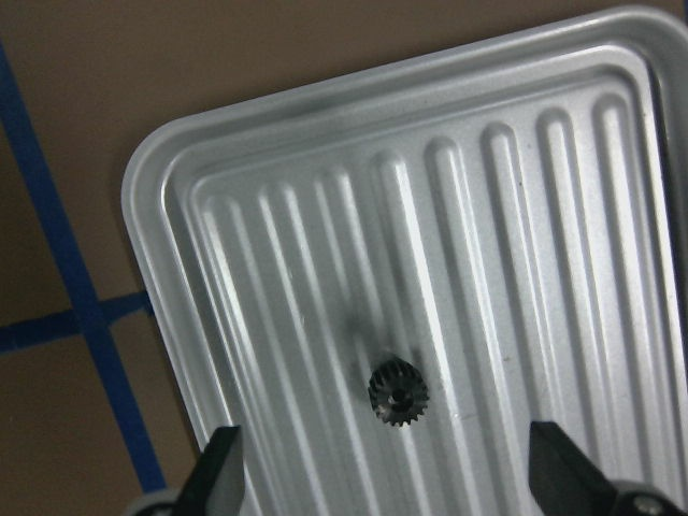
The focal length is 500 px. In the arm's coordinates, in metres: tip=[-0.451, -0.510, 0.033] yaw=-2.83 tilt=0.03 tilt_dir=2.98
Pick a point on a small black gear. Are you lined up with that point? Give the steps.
Small black gear: pixel (398, 389)
Going straight down, the gripper lands at: (377, 410)
Offset right in the picture: about 0.008 m
Offset up in the picture: about 0.007 m
Picture right, in the arm's axes = (cos(yaw), sin(yaw)) = (cos(-2.83), sin(-2.83)) = (-0.952, -0.307)
Picture up, in the arm's axes = (-sin(yaw), cos(yaw)) = (0.307, -0.952)
Move = offset right * picture right + offset up * picture up = 0.008 * (-0.952, -0.307) + 0.007 * (0.307, -0.952) = (-0.005, -0.009) m
Target = tip + move = (-0.451, -0.510) + (-0.005, -0.009) = (-0.456, -0.519) m
Distance to move = sqrt((-0.005)^2 + (-0.009)^2) = 0.010 m
Lined up (within 0.02 m)? 0.010 < 0.02, so yes
